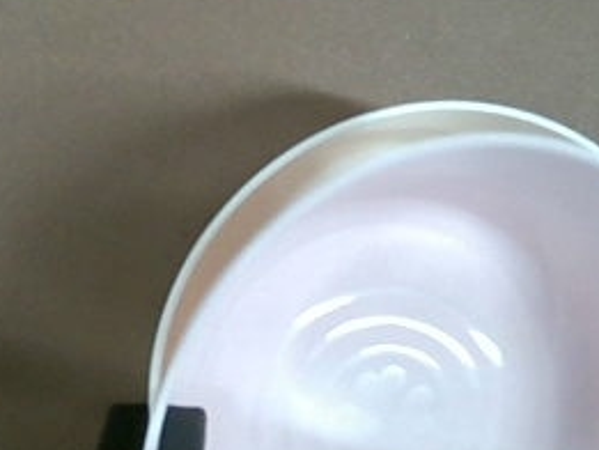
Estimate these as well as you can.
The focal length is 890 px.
Please tell me the depth of the surface at (501, 3) as seen from the camera. Give it in cm. Round it.
22 cm
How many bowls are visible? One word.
Two
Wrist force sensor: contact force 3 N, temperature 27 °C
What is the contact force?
The contact force is 3 N.
Which is closer to where the photo was taken from, the surface at (292, 12) or the surface at (290, 437)?
the surface at (290, 437)
Say the depth of the white bowl seen at (389, 141). Give it in cm. Round it.
16 cm
If I drew a straight line from the white bowl seen at (389, 141) to the surface at (33, 79), how long would it be? Give it in cm. Round it.
9 cm
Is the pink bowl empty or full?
The pink bowl is empty.
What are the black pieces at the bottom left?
Gripper fingertips
